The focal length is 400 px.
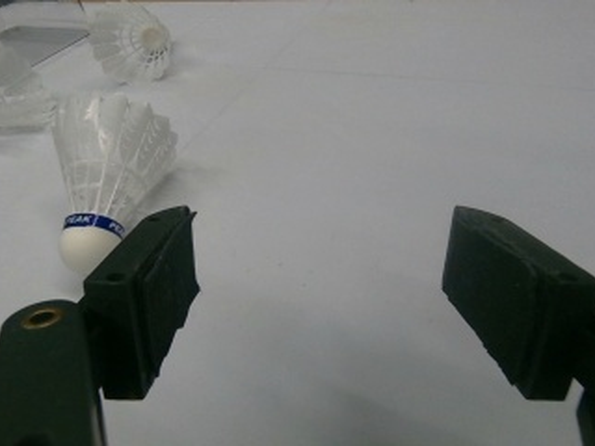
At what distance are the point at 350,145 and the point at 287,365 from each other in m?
0.133

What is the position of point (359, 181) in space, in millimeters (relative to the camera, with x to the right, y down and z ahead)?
(32, -21, 208)

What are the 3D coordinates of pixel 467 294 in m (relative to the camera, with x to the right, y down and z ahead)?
(0.039, 0.016, 0.093)

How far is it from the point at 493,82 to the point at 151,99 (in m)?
0.241

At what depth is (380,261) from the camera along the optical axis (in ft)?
0.559

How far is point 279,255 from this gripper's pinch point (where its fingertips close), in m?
0.068

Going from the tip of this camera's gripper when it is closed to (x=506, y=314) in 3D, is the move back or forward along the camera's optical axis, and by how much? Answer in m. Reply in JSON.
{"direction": "back", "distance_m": 0.032}

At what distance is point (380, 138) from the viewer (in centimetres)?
23.2

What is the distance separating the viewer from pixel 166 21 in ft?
1.409

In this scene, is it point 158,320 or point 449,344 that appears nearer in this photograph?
point 158,320

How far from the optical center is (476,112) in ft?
0.788

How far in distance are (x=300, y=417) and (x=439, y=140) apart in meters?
0.164

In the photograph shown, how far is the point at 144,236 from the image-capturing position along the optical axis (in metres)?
0.085

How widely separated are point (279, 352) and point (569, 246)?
124 mm

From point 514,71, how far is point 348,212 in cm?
17.0

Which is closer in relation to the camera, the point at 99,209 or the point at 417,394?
the point at 417,394

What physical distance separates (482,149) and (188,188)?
0.520 ft

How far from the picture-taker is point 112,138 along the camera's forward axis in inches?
7.24

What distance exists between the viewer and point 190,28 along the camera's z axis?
0.403 metres

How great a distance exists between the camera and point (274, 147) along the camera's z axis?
23.7 centimetres

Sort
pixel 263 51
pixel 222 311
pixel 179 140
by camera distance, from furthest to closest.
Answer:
pixel 263 51 → pixel 179 140 → pixel 222 311

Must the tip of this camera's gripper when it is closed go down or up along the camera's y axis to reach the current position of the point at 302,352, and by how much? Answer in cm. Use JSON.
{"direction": "down", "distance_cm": 3.8}

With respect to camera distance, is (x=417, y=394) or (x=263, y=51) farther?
(x=263, y=51)

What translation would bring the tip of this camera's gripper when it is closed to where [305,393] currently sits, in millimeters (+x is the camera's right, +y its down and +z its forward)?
(-3, 48, 22)

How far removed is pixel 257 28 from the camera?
1.248ft

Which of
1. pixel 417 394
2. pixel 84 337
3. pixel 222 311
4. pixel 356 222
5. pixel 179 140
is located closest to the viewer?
pixel 84 337

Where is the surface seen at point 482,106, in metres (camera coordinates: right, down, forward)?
(0.111, -0.070, 0.244)
